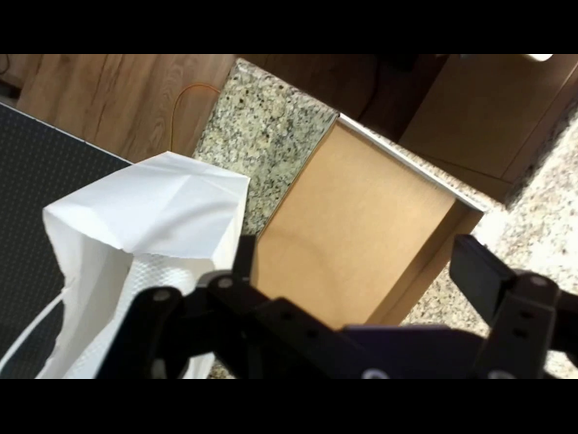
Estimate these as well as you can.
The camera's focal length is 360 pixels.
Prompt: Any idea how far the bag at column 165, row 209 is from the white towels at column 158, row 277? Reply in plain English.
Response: My estimate is 0.3 ft.

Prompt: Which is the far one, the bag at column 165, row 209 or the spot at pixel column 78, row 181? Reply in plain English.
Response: the spot at pixel column 78, row 181

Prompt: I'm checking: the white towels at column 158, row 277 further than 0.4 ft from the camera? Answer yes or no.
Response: yes

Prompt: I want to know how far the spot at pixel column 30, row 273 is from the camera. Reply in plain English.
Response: Maybe 4.9 ft.

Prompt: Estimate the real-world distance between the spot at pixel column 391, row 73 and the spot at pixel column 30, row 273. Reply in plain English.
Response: About 5.4 ft.

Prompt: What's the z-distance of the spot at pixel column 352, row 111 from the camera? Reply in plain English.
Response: About 4.5 ft.

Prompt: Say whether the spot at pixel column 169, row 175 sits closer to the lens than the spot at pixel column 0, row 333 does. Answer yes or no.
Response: yes

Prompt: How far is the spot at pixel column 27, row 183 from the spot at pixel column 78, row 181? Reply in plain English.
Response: Looks like 0.6 ft.

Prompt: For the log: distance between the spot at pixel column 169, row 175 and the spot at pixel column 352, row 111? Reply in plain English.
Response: The distance is about 3.5 ft.

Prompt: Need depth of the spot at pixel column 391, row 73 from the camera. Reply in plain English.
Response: It's about 4.4 ft away.

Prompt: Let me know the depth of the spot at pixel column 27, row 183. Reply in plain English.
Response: It's roughly 4.5 ft from the lens.

